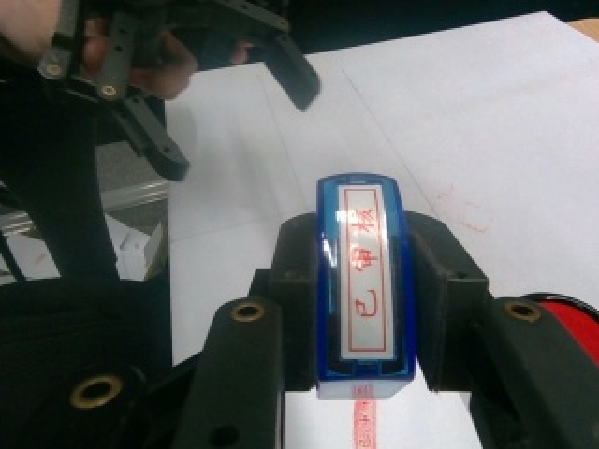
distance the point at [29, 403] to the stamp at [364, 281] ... 23.3 cm
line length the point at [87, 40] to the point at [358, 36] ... 48.8 cm
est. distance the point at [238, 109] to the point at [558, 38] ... 38.5 cm
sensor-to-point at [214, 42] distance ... 24.2 cm
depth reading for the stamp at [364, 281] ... 8.4 cm
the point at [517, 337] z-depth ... 6.2 cm
